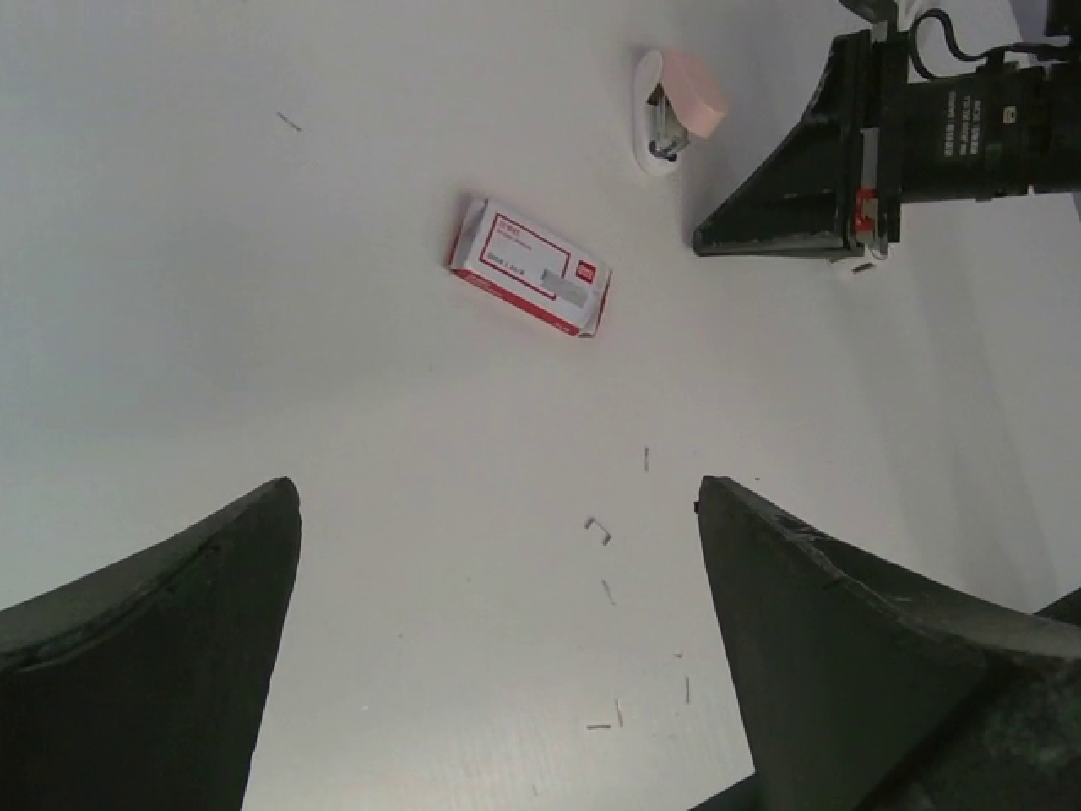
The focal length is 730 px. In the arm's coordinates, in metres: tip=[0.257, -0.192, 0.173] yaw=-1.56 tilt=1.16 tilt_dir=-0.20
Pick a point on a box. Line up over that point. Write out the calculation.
Box: pixel (516, 261)
Where the gripper would land: (326, 539)
Offset right in the picture: about 0.077 m
Offset up in the picture: about 0.129 m
Picture right, in the arm's axes = (cos(yaw), sin(yaw)) = (cos(-1.56), sin(-1.56)) = (0.011, -1.000)
Picture up, in the arm's axes = (-sin(yaw), cos(yaw)) = (1.000, 0.011)
Move = offset right * picture right + offset up * picture up = 0.077 * (0.011, -1.000) + 0.129 * (1.000, 0.011) = (0.130, -0.076) m
New position = tip + move = (0.257, -0.192) + (0.130, -0.076) = (0.387, -0.268) m
Length of the move = sqrt(0.130^2 + (-0.076)^2) = 0.151 m
Lined up to begin with (within 0.02 m)? 0.151 >= 0.02, so no
